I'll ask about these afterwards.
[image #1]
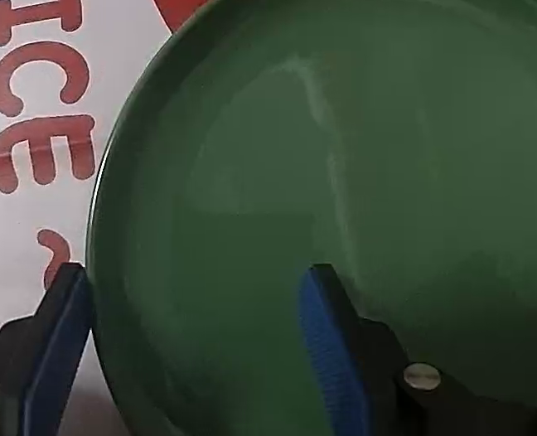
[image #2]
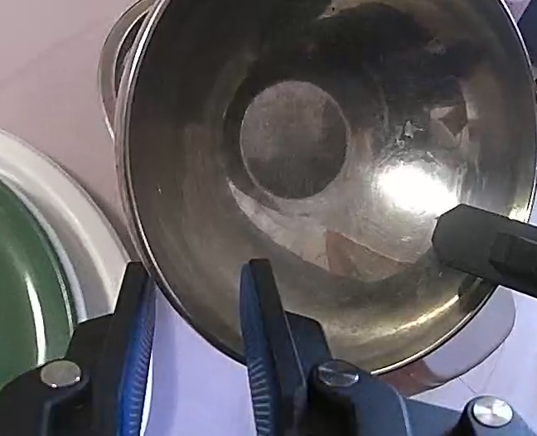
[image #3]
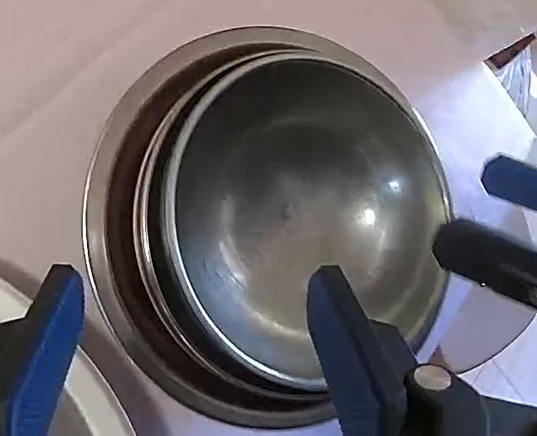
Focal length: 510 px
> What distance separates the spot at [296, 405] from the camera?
Roughly 6.8 inches
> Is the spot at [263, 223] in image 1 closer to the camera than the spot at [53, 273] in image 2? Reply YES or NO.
YES
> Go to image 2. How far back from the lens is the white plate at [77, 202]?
Roughly 8.9 inches
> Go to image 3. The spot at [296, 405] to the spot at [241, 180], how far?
Roughly 3.2 inches
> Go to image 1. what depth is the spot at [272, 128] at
Roughly 5.1 inches
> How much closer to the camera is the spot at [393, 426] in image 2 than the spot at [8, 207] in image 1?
2.4 inches
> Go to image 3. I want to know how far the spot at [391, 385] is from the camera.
Roughly 3.3 inches
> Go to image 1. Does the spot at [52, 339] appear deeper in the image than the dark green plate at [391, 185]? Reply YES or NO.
NO
